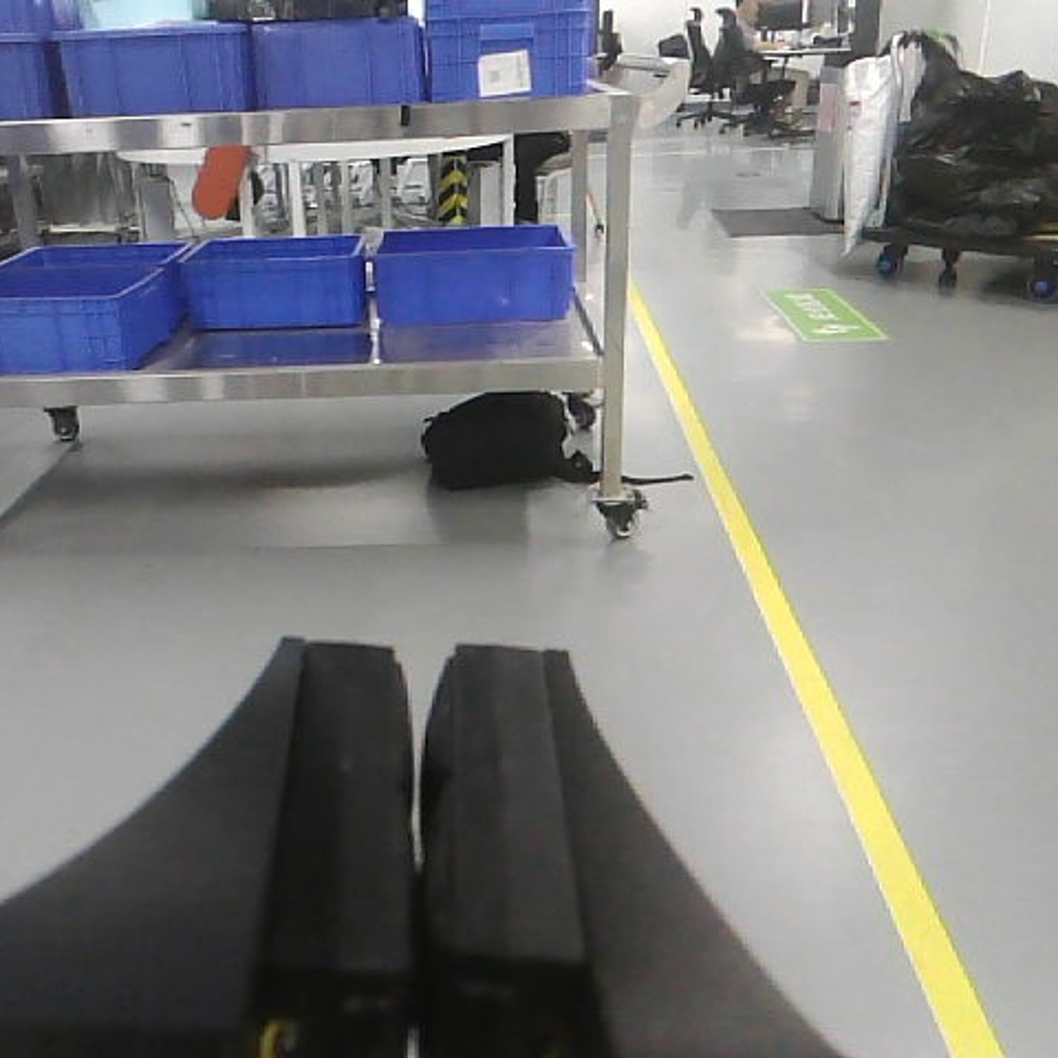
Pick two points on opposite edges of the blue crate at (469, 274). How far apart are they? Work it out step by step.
Physical size: about 42.9 cm
Edges: (375, 278), (571, 271)
Size in the image = sqrt((571 - 375)^2 + (278 - 271)^2) = 196 px
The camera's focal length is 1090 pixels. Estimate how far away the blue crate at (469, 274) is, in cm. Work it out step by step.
Depth = focal length * physical size / size in the image = 1090 * 42.9 / 196 = 238.6 cm
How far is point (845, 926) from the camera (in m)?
1.29
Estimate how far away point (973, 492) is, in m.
2.35
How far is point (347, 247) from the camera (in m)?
2.58
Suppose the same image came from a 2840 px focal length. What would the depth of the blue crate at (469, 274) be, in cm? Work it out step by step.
Depth = focal length * physical size / size in the image = 2840 * 42.9 / 196 = 621.6 cm
